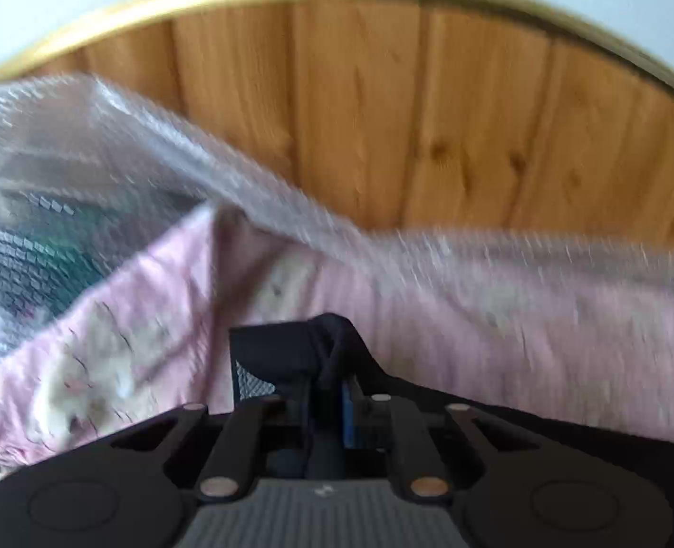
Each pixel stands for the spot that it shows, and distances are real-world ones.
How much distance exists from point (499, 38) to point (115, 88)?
298 millimetres

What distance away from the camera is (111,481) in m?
0.048

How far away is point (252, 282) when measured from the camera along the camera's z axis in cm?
27.1

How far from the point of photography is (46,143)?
8.60 inches

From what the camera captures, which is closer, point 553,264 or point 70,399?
point 70,399

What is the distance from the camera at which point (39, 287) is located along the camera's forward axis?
9.54 inches

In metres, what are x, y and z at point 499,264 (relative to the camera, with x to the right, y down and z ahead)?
(0.137, -0.009, 0.276)

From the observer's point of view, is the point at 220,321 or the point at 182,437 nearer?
the point at 182,437

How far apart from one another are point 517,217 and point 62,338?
0.379 m

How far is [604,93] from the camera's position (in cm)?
18.2

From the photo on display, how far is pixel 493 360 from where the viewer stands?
0.723 feet

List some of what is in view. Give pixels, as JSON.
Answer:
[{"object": "dark garment", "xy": [285, 343]}]

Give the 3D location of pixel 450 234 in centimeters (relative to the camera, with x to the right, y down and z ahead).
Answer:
(9.9, -3.5, 29.4)

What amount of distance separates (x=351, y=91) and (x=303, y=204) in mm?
95

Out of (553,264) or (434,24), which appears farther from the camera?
(553,264)

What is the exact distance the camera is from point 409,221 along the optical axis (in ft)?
1.007

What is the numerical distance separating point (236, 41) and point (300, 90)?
0.213 ft

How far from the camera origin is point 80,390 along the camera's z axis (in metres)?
0.183
